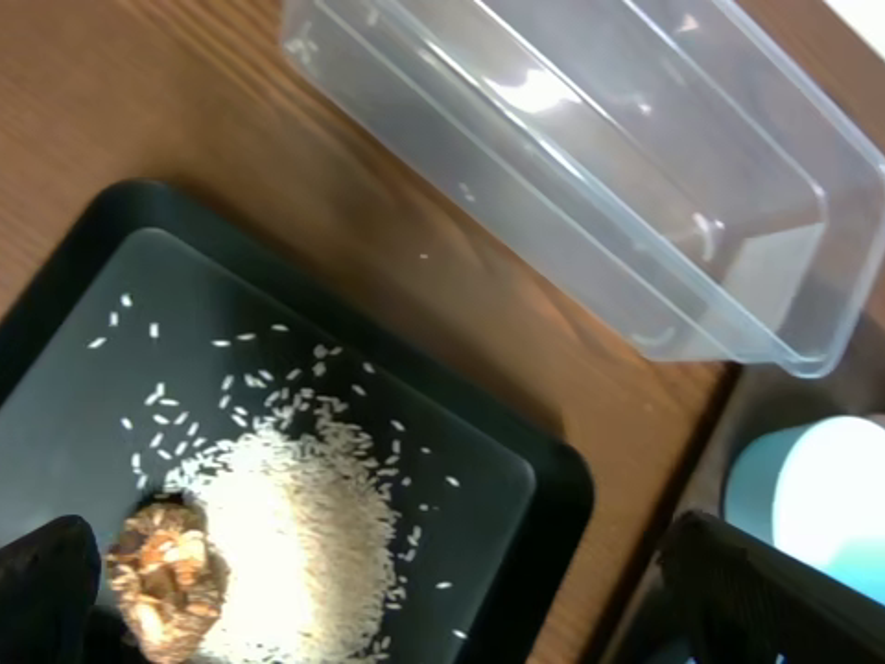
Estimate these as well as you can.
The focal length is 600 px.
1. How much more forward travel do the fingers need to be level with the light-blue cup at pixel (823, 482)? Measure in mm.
Close to 221 mm.
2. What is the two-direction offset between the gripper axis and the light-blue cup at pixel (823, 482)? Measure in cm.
Shift 27.6 cm to the right and 17.4 cm down.
